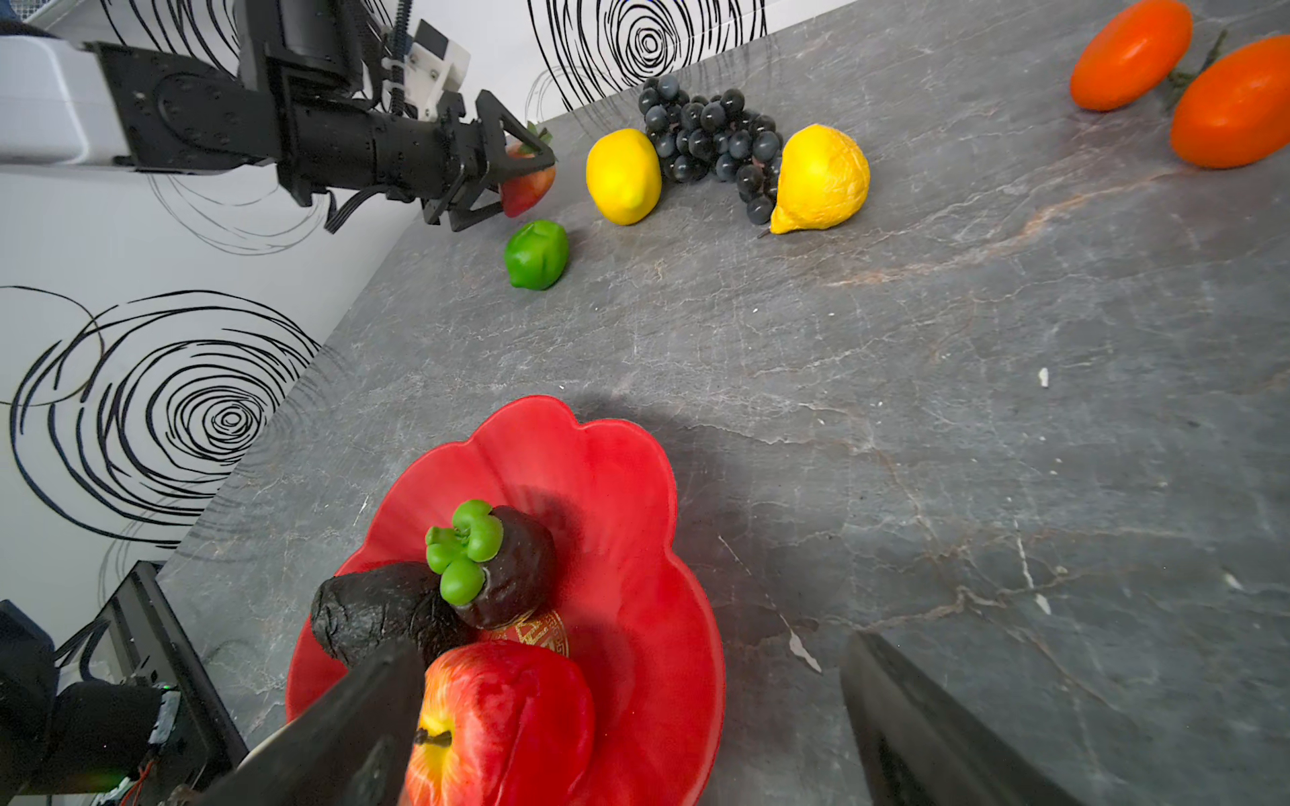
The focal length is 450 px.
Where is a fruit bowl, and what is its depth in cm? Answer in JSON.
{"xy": [588, 477], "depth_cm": 25.1}
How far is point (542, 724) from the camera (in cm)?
17.2
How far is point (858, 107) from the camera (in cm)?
34.0
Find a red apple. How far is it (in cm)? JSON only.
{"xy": [508, 717], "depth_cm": 16.5}
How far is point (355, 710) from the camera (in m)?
0.07
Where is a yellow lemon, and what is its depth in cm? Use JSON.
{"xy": [826, 166], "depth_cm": 25.6}
